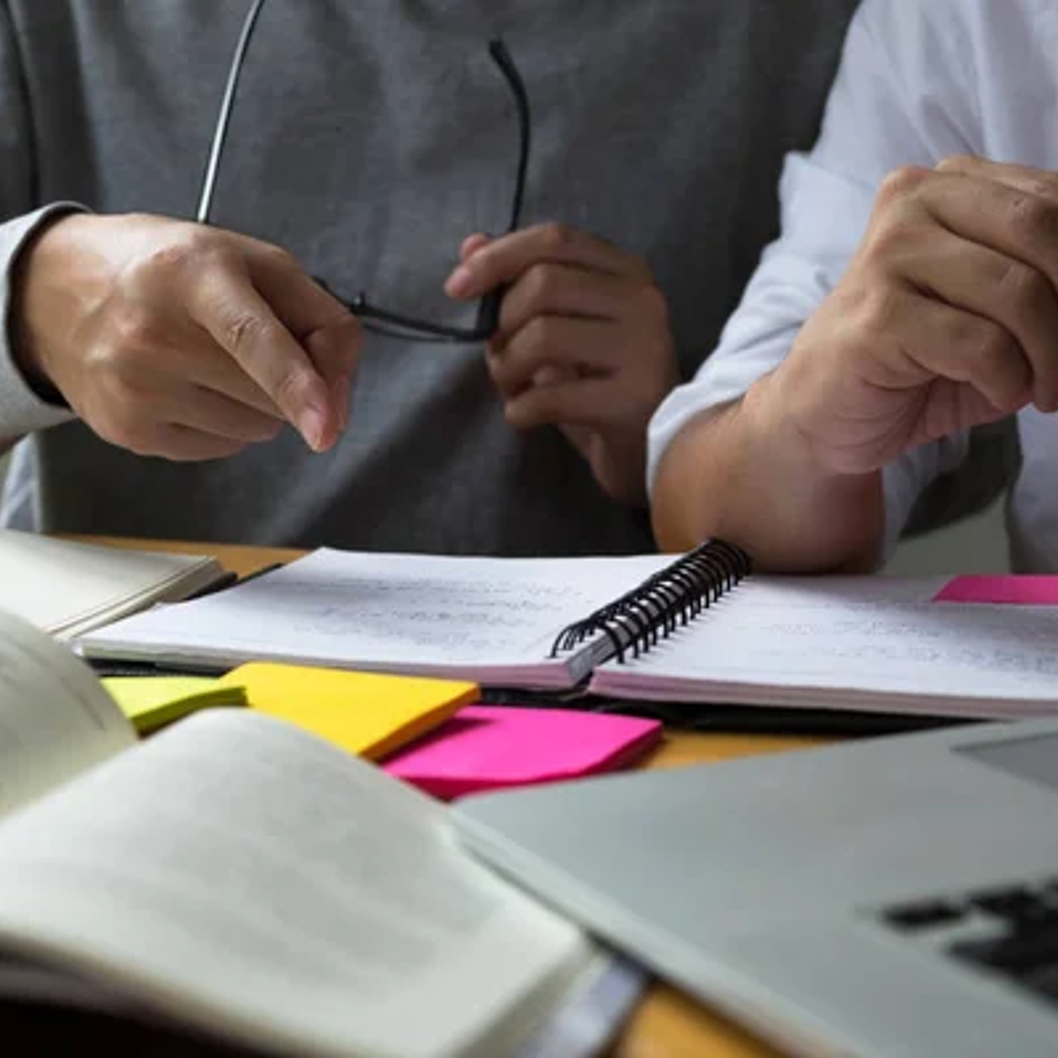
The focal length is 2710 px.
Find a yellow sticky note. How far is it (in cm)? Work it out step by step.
Location: (353, 702)
Edges: (223, 678), (469, 702)
Size in the image = √((469 - 223)² + (702 - 678)²) = 247 px
Real size ≈ 7.4 cm
Distance from the camera = focal length · real size / size in the image = 2710 · 7.4 / 247 = 81.2 cm
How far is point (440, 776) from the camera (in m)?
0.756
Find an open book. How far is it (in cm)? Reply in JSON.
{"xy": [670, 630], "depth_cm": 89.3}
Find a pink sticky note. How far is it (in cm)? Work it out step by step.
Location: (519, 749)
Edges: (384, 765), (659, 731)
Size in the image = √((659 - 384)² + (765 - 731)²) = 277 px
Real size ≈ 8.0 cm
Distance from the camera = focal length · real size / size in the image = 2710 · 8.0 / 277 = 78.3 cm
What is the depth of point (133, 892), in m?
0.606
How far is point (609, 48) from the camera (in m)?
1.348
